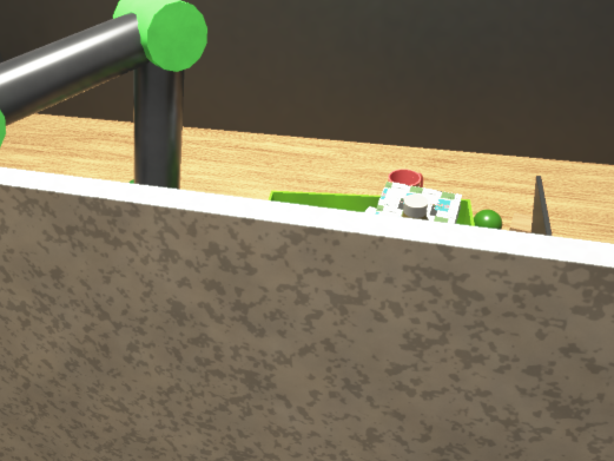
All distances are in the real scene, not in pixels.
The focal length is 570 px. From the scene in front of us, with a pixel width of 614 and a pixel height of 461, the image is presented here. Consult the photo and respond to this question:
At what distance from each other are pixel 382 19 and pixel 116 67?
2.256 feet

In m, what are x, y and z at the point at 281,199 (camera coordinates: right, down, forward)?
(-0.054, -0.065, 1.199)

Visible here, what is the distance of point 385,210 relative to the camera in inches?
41.35

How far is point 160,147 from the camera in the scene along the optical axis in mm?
947

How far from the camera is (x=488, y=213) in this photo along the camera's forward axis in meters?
1.132

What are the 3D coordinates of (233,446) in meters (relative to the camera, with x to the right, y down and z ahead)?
(-0.066, 0.193, 0.527)

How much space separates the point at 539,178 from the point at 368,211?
310mm

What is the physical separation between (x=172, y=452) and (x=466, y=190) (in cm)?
93.1

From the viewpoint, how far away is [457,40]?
1.271 meters

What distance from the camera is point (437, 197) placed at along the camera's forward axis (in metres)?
1.051

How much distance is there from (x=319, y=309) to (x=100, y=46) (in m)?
0.612

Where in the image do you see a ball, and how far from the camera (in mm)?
(488, 219), 1126 mm

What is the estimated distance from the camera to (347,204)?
1182mm

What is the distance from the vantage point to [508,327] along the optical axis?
35.4 centimetres

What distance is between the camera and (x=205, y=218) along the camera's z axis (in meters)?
0.368
